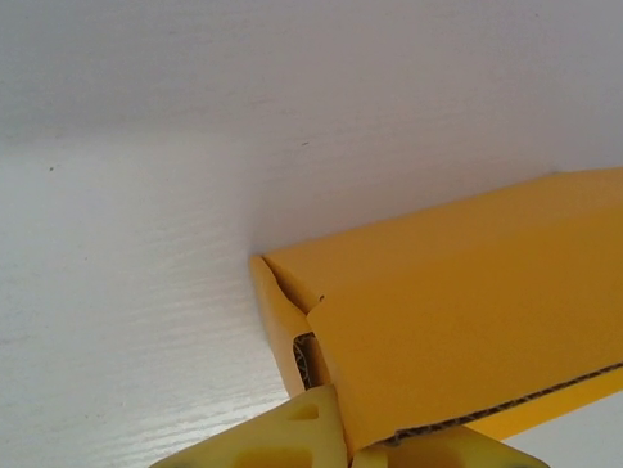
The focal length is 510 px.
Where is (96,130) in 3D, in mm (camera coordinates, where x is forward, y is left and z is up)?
(182, 77, 37)

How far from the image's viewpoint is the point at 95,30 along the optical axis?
0.178 m

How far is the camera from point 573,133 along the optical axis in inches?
9.09

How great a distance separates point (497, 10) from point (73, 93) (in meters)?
0.175

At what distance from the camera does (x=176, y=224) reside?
0.631 feet

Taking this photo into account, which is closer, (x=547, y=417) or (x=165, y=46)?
(x=165, y=46)

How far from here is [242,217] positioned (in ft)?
0.650

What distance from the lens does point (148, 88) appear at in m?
0.185

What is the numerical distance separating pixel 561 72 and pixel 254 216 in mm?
155

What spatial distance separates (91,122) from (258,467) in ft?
0.494

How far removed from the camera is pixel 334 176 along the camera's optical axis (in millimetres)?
205

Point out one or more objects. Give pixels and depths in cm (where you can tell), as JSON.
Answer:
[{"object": "flat white table", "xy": [114, 242], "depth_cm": 18.8}, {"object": "orange-yellow paper box", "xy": [526, 293]}]

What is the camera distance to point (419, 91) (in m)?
0.210

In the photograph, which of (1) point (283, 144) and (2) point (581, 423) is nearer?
(1) point (283, 144)

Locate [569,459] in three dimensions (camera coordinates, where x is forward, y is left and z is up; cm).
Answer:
(25.1, -13.2, -11.5)

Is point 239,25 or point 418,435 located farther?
point 239,25

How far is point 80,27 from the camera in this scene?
0.580 ft

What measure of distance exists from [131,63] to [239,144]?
0.048 meters
